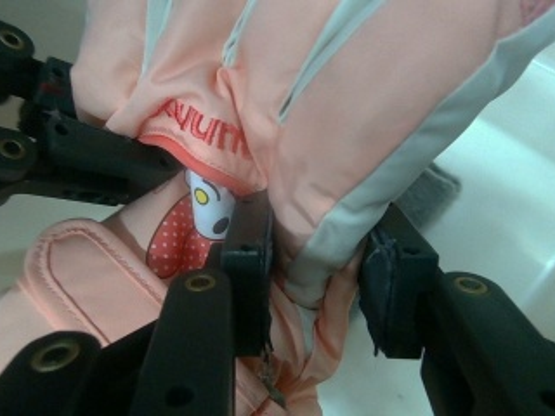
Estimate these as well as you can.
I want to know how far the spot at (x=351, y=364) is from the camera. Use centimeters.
19.2 centimeters
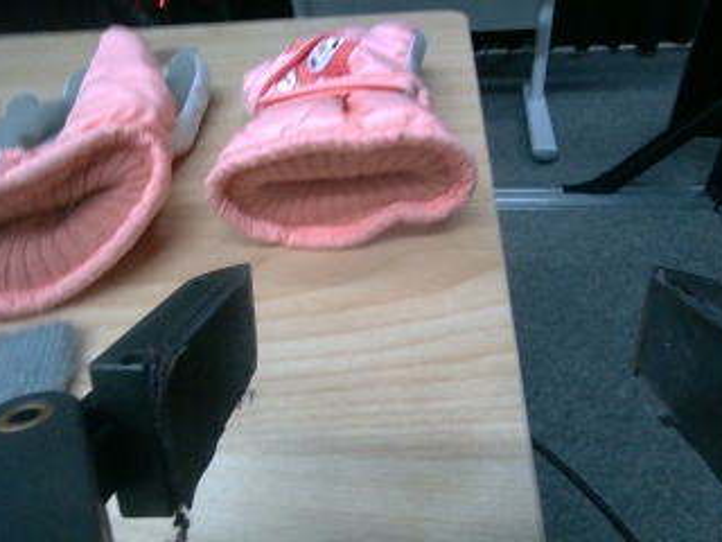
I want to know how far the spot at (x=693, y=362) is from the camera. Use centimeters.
7.4 centimeters
